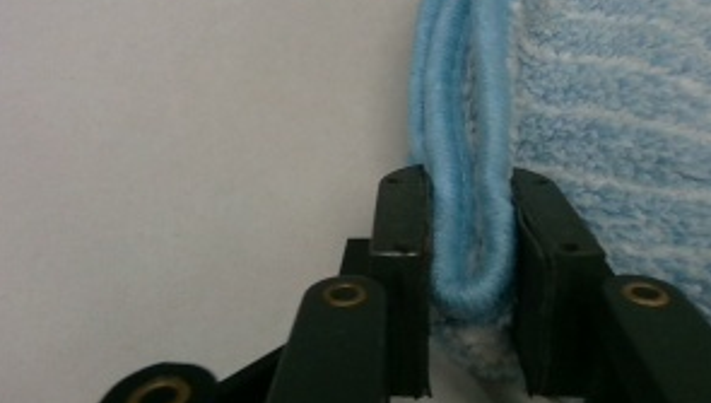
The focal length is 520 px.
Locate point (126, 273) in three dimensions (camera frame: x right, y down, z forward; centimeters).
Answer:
(-4.7, 1.5, 11.6)

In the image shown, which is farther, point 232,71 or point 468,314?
point 232,71

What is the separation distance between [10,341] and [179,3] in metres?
0.09

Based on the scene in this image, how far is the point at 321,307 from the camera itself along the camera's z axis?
2.64 inches

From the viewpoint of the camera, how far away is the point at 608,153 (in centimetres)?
10.5

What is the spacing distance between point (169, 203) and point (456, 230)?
0.07 m

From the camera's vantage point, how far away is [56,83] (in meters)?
0.14

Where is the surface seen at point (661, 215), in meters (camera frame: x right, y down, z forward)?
(0.060, 0.003, 0.096)

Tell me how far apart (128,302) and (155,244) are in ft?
0.04

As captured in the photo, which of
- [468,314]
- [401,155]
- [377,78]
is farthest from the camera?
[377,78]

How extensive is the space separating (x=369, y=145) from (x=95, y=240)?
0.06 metres

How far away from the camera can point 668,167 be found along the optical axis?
0.336ft

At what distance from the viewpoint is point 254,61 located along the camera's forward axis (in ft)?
0.46

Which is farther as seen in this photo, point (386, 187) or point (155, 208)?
point (155, 208)

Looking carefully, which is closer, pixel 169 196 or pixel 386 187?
pixel 386 187

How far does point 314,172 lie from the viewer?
124 mm

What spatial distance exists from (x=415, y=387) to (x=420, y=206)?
0.03 meters

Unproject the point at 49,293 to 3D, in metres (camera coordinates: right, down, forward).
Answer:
(-0.062, 0.019, 0.115)

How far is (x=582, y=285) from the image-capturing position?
7.0 centimetres

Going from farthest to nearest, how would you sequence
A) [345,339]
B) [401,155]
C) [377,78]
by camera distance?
1. [377,78]
2. [401,155]
3. [345,339]

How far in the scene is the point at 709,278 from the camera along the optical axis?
90 mm

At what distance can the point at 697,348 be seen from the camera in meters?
0.06
